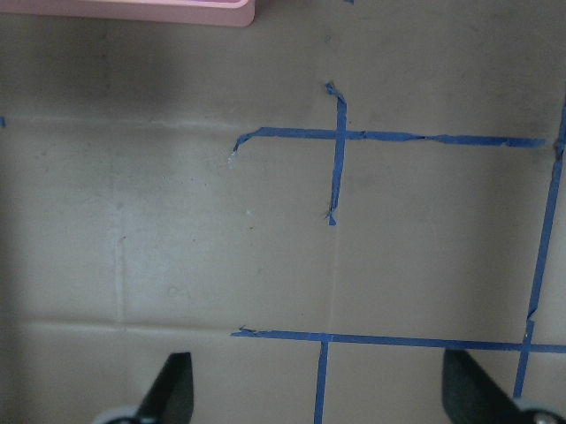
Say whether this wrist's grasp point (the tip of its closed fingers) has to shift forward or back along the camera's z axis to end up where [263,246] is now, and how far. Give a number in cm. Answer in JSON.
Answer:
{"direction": "forward", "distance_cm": 30.9}

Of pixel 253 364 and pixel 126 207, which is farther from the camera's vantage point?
pixel 253 364

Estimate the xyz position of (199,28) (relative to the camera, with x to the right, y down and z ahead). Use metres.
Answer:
(-0.087, -0.191, 0.423)

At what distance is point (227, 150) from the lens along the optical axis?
0.448 metres

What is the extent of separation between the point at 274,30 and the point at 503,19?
23.3 centimetres

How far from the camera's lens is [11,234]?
1.553 feet

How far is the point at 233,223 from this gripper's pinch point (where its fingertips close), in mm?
316

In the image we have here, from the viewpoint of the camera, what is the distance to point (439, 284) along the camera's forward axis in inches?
18.67

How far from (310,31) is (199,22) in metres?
0.113

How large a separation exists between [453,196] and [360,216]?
0.104 m

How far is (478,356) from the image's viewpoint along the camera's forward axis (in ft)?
1.613

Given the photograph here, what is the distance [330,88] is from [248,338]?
11.93 inches

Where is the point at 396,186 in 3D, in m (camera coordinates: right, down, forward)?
(0.124, -0.029, 0.452)

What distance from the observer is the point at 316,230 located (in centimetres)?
46.4

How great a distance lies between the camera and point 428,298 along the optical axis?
478 mm

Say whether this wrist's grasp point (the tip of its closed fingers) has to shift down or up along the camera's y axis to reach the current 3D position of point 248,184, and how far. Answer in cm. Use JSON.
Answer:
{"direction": "up", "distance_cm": 9.0}

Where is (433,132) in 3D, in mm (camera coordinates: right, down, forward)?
(160, -87, 439)

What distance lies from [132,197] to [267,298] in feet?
0.633

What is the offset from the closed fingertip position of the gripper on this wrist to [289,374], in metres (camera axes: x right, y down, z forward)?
(-0.005, 0.141, 0.342)

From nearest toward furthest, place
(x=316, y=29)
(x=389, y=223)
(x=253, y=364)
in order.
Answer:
(x=316, y=29) → (x=389, y=223) → (x=253, y=364)

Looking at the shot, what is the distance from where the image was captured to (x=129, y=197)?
0.462m

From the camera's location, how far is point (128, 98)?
0.440 meters

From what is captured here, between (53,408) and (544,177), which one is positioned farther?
(53,408)

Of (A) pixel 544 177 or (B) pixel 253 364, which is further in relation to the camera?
(B) pixel 253 364

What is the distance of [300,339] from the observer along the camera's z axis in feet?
1.616

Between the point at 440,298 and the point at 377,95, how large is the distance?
9.55 inches

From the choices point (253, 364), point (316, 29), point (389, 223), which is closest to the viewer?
point (316, 29)
